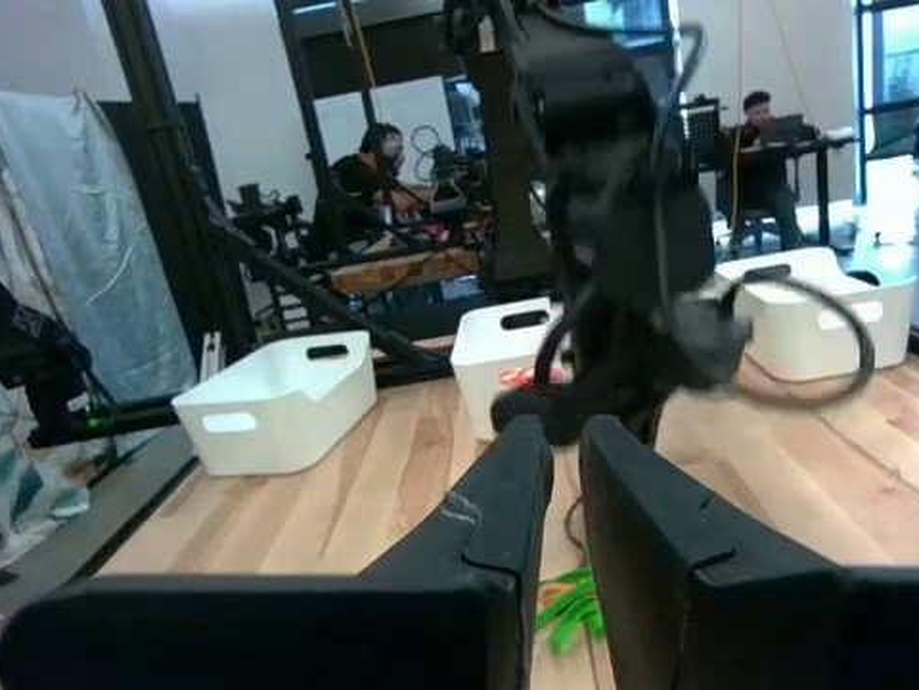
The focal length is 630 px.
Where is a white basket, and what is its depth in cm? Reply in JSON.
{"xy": [270, 413], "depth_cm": 56.9}
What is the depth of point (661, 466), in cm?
8.3
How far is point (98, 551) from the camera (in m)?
0.521
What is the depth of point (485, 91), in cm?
58.1
